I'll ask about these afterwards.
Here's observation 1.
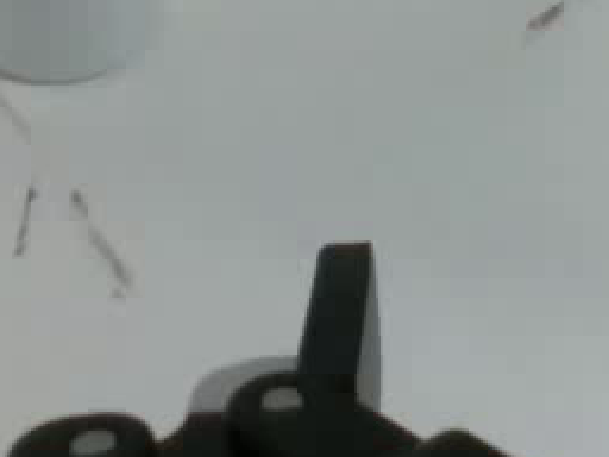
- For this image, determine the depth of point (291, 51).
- 57 centimeters.
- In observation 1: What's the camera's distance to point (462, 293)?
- 53 centimeters.
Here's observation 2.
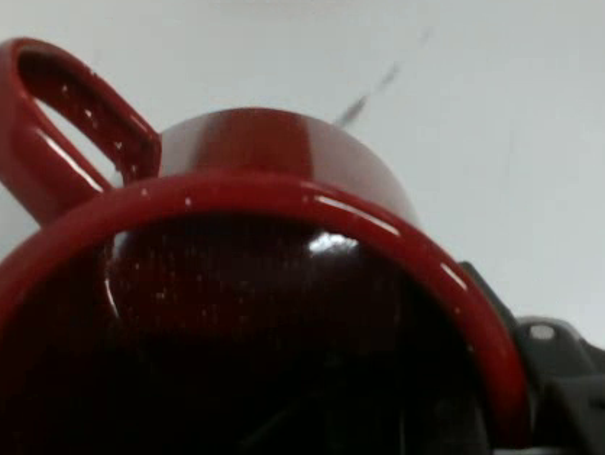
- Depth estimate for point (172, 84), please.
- 38 centimeters.
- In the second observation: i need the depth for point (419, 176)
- 37 centimeters.
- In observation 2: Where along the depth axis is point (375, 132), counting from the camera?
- 38 centimeters.
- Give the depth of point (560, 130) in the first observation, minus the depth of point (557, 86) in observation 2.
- 19 centimeters.
